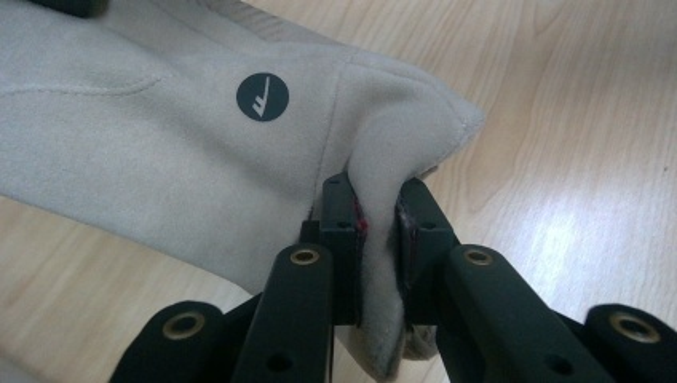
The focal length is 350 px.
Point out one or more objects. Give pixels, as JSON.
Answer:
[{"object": "round dark logo", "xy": [262, 98]}]

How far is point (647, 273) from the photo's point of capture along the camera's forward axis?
0.158 m

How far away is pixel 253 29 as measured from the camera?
6.50 inches

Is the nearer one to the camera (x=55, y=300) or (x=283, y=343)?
(x=283, y=343)

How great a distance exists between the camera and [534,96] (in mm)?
200

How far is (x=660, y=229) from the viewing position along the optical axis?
0.164 metres

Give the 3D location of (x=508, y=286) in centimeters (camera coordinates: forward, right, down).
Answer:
(6.2, 3.0, 1.7)

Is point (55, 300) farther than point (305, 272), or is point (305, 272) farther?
point (55, 300)

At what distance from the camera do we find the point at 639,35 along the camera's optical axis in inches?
7.97

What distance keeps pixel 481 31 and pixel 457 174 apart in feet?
0.338

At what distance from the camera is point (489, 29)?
0.726 feet

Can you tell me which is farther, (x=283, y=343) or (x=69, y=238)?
(x=69, y=238)

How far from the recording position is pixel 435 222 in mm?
76

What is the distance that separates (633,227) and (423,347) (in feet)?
0.484

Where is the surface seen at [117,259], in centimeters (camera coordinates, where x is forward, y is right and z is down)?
(20.5, -13.2, 4.0)

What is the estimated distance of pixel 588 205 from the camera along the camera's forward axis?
0.173 meters

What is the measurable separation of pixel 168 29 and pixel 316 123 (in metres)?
0.091

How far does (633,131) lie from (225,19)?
8.58 inches
